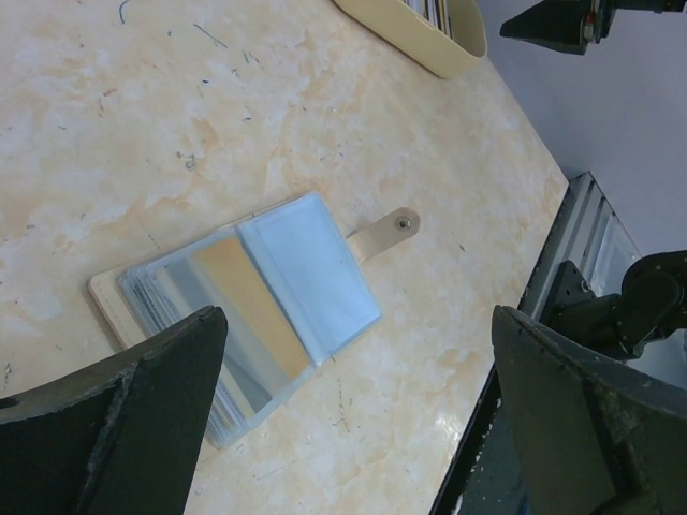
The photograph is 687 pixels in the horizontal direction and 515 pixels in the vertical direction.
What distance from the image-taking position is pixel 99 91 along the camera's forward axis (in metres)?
0.252

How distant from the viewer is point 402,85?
43.7cm

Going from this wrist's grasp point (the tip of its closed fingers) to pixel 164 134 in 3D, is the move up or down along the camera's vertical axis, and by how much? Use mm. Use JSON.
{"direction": "up", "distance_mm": 90}

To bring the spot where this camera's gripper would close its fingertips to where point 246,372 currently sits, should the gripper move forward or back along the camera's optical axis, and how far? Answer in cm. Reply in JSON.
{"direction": "forward", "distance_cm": 8.4}

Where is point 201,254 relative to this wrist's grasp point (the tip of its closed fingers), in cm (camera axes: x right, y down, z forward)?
(-7.8, -2.1, 9.3)

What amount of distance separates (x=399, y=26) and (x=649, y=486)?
1.400ft

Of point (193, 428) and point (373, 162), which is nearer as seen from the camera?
point (193, 428)

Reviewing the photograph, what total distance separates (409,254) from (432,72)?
8.82 inches

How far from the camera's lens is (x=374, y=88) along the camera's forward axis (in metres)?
0.407

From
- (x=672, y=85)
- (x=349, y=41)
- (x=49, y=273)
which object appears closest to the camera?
(x=49, y=273)

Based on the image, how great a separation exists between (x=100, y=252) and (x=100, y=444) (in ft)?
0.558

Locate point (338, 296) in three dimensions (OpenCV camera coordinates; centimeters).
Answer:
(-0.3, 2.5, 29.6)

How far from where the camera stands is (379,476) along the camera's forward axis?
28.5 centimetres

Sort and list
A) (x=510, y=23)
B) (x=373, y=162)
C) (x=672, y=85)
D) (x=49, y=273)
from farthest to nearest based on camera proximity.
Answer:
(x=672, y=85) > (x=510, y=23) > (x=373, y=162) > (x=49, y=273)

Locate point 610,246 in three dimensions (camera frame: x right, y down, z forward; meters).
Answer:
(0.365, -0.016, 0.621)

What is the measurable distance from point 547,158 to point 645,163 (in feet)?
0.490

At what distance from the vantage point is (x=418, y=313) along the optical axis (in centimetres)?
35.2

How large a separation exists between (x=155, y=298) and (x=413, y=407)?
19.0 centimetres

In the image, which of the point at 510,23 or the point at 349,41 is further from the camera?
the point at 510,23

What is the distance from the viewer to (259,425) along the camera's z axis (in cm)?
24.9

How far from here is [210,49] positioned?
30.9 cm

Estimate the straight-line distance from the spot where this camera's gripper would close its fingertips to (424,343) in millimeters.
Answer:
210

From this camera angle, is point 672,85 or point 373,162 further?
point 672,85

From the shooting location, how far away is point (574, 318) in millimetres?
430

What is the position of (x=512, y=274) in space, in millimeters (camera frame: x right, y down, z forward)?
(168, 16, 454)

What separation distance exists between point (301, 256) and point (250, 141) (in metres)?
0.085

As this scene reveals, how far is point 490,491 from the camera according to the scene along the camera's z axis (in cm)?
33.6
